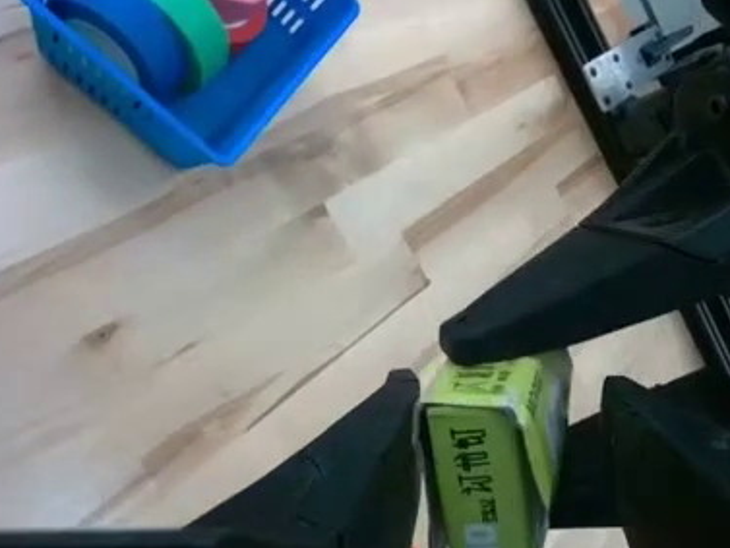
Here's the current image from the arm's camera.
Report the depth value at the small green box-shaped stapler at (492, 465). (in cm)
About 8.0 cm

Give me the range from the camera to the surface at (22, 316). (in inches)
About 12.3 in

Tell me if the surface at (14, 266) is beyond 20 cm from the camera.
Yes

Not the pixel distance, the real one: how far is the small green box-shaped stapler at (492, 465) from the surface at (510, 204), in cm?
About 45.3 cm

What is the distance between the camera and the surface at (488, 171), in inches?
About 20.0 in

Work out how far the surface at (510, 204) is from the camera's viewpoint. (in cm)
About 51.3 cm

